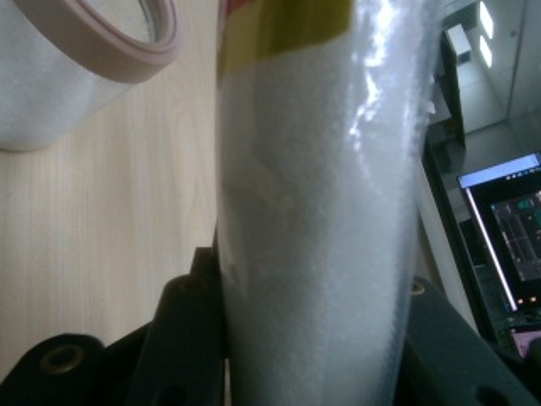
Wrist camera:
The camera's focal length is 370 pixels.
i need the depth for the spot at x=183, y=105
0.320 m

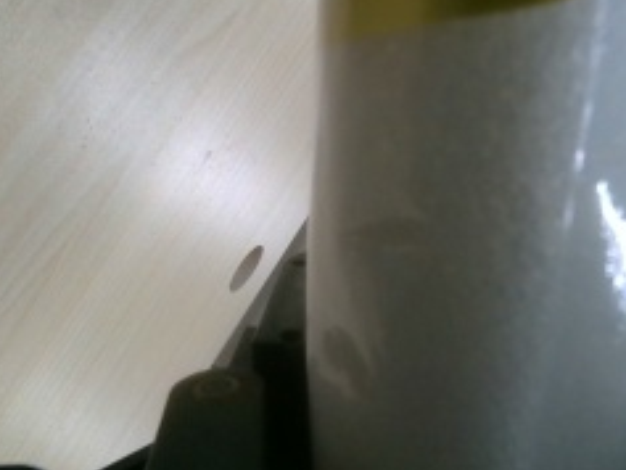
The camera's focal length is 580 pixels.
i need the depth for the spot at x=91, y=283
0.290 m

